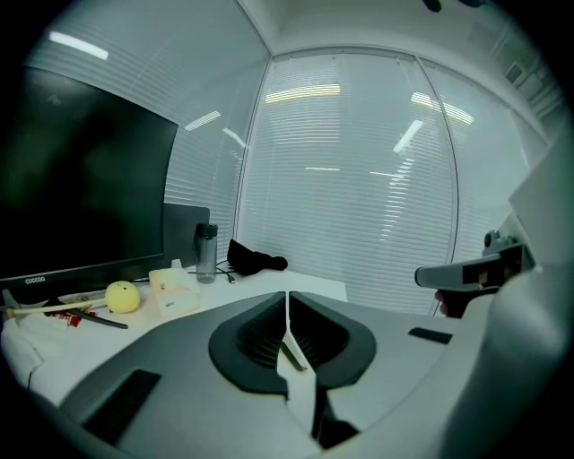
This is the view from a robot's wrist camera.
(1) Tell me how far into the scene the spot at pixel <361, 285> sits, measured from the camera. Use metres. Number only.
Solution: 0.556
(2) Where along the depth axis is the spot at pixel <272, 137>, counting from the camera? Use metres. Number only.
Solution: 0.698
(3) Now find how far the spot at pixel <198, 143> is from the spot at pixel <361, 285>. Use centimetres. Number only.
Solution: 95.9
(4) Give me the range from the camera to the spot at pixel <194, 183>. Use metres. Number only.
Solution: 0.482
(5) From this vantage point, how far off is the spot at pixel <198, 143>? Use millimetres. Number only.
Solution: 457
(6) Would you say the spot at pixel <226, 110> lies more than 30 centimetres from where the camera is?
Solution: Yes.
